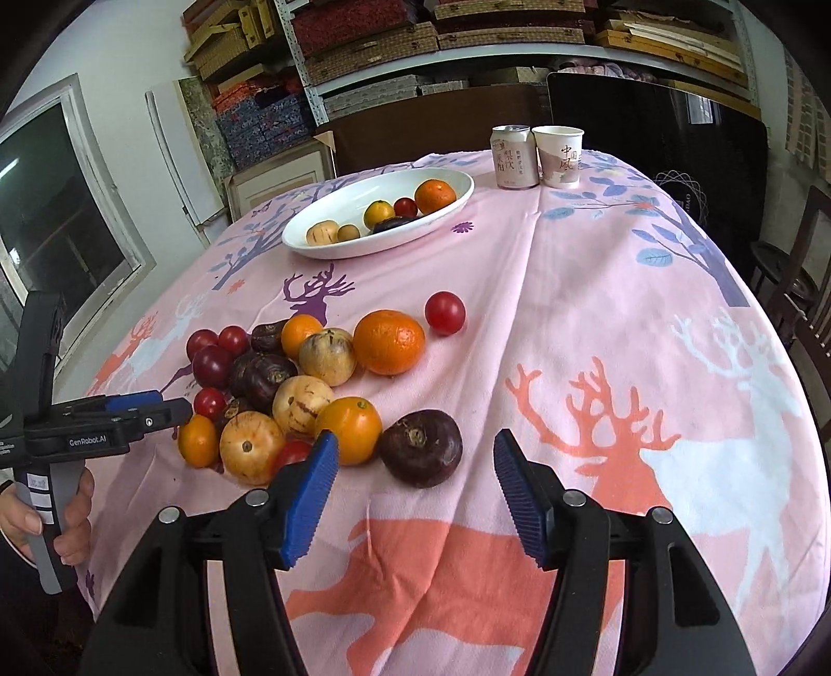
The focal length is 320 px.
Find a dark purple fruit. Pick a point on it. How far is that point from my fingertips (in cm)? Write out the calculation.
Where the fingertips would meet: pixel (420, 442), depth ≈ 12.9 cm
Dark purple fruit: pixel (419, 449), depth ≈ 15.0 cm
Ahead = object depth - fingertip depth = 15.0 - 12.9 = 2.1 cm
Right of the fingertips ≈ 0.0 cm
Down from the fingertips ≈ 0.9 cm
Straight-line distance = √(ahead² + right² + down²) = √(2.1² + 0.0² + 0.9²) = 2.3 cm
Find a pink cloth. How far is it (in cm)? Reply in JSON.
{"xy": [613, 339], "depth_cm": 18.2}
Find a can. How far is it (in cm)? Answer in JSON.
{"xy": [512, 144], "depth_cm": 34.5}
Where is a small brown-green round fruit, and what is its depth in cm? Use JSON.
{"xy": [350, 231], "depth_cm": 32.8}
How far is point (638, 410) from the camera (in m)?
0.149
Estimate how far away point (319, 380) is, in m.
0.187
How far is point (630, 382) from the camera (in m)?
0.161
